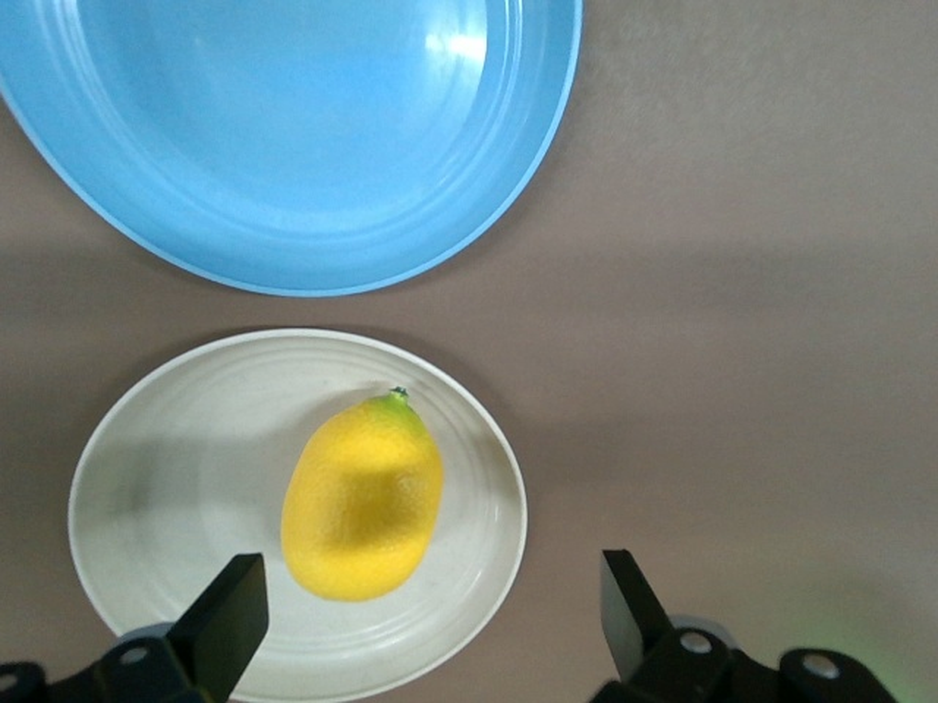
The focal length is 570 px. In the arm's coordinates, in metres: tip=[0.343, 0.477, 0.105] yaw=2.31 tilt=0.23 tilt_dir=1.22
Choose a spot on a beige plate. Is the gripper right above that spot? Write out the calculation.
Beige plate: pixel (191, 454)
Going straight down, the gripper lands at: (426, 458)
Gap right in the image: about -0.101 m
Gap up in the image: about -0.010 m
Image right, in the arm's axes = (cos(yaw), sin(yaw)) = (cos(2.31), sin(2.31)) = (-0.674, 0.739)
Image up, in the arm's axes = (-sin(yaw), cos(yaw)) = (-0.739, -0.674)
Move = gap right * image right + gap up * image up = -0.101 * (-0.674, 0.739) + (-0.010) * (-0.739, -0.674) = (0.075, -0.068) m
Goal = tip + move = (0.343, 0.477) + (0.075, -0.068) = (0.418, 0.409) m
Length of the move = sqrt(0.075^2 + (-0.068)^2) = 0.101 m
Lined up (within 0.02 m)? 0.101 >= 0.02, so no
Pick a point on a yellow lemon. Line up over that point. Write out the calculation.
Yellow lemon: pixel (361, 498)
Going straight down, the gripper lands at: (426, 458)
Gap right in the image: about -0.024 m
Gap up in the image: about -0.008 m
Image right, in the arm's axes = (cos(yaw), sin(yaw)) = (cos(2.31), sin(2.31)) = (-0.674, 0.739)
Image up, in the arm's axes = (-sin(yaw), cos(yaw)) = (-0.739, -0.674)
Move = gap right * image right + gap up * image up = -0.024 * (-0.674, 0.739) + (-0.008) * (-0.739, -0.674) = (0.022, -0.012) m
Goal = tip + move = (0.343, 0.477) + (0.022, -0.012) = (0.365, 0.465) m
Length of the move = sqrt(0.022^2 + (-0.012)^2) = 0.025 m
Already lined up (within 0.02 m)? 0.025 >= 0.02, so no
